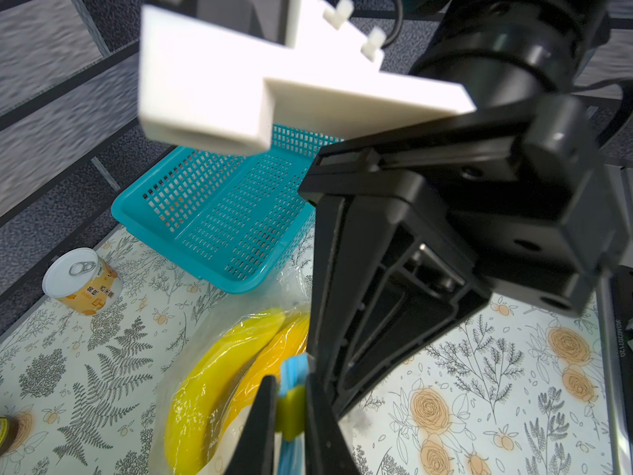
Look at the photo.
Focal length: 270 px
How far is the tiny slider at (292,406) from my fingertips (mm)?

10 mm

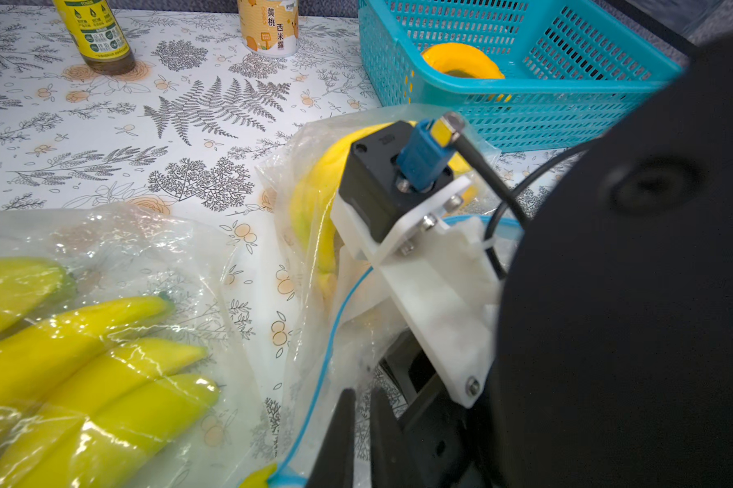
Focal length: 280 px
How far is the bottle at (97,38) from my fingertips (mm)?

386 mm

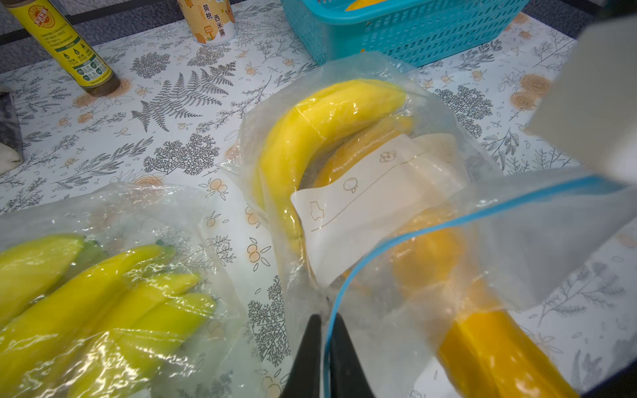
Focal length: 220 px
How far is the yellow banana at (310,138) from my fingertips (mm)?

119 mm

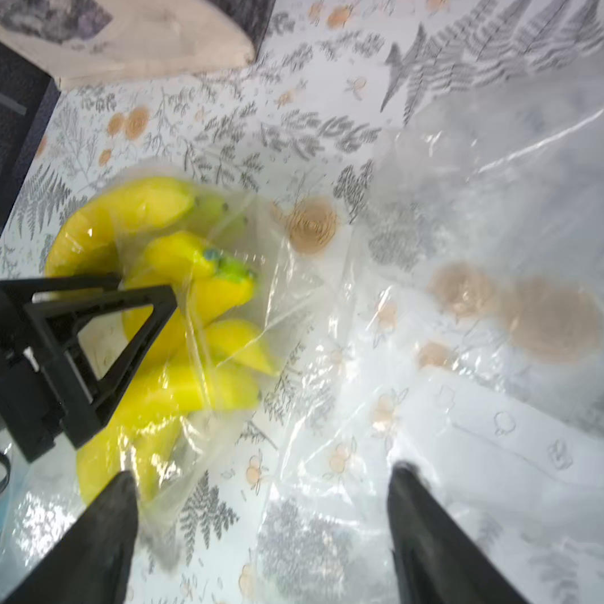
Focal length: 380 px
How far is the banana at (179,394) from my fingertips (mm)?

146 mm

